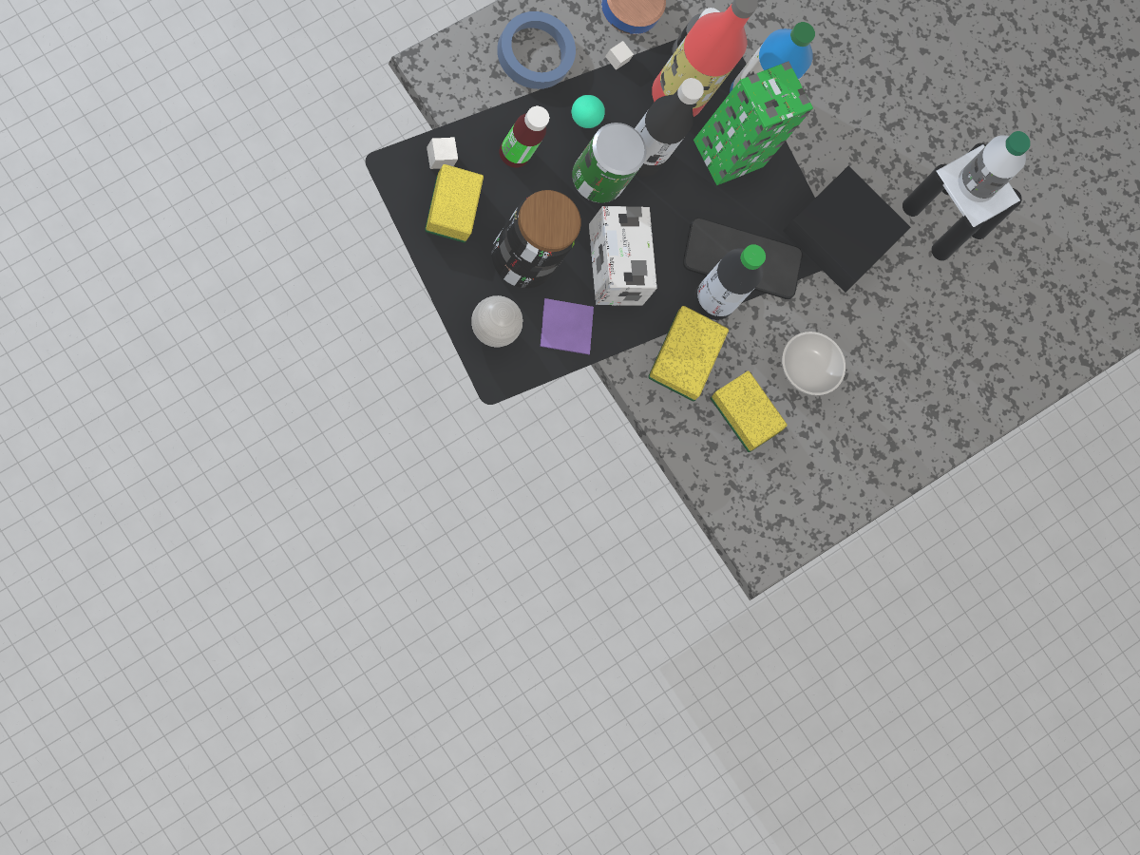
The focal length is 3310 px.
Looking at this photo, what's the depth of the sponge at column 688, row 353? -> about 4.4 m
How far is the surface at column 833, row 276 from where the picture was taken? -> about 4.5 m
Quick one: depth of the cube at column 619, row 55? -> about 4.5 m
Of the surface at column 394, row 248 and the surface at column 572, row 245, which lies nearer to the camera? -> the surface at column 572, row 245
